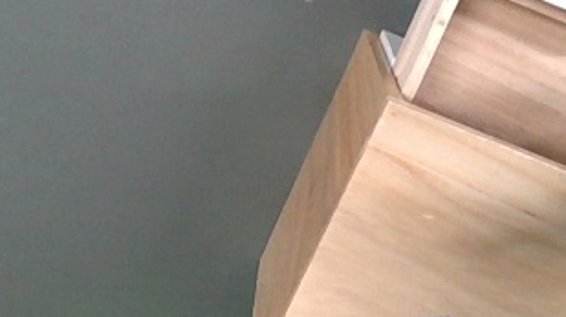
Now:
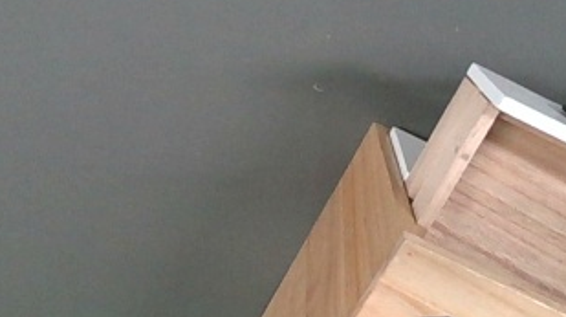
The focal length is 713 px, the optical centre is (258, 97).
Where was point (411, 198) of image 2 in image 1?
[396, 76]
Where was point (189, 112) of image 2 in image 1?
[187, 33]
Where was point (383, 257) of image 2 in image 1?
[371, 124]
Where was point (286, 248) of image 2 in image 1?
[291, 160]
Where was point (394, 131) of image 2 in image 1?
[383, 33]
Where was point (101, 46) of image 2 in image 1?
out of view
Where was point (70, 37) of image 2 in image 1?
out of view
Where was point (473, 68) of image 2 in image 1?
out of view
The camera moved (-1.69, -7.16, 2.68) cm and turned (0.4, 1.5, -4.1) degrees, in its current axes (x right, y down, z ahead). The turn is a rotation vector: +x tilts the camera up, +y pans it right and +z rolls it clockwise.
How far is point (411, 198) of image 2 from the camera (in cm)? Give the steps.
Match in image 1: (396, 76)
Lens distortion: small
Corrected for the turn = (396, 76) rotated by (-0.4, -1.5, 4.1) degrees = (378, 90)
Shift in y = 90 - 198 = -108 px
Pixels from centre = 90 - 97 = -7 px
Depth = (focal length × move down - pixels from centre × move ahead) / shift = (713 × (-7.16) - (-7) × 2.68) / (-108) = (-5105.08 - (-18.76)) / (-108) = -5086.32 / (-108) = 47.1 cm
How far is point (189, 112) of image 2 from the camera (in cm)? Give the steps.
Match in image 1: (187, 33)
Lens distortion: small
Corrected for the turn = (187, 33) rotated by (-0.4, -1.5, 4.1) degrees = (173, 32)
Shift in y = 32 - 112 = -80 px
Pixels from centre = 32 - 97 = -65 px
Depth = (focal length × move down - pixels from centre × move ahead) / shift = (713 × (-7.16) - (-65) × 2.68) / (-80) = (-5105.08 - (-174.2)) / (-80) = -4930.88 / (-80) = 61.6 cm
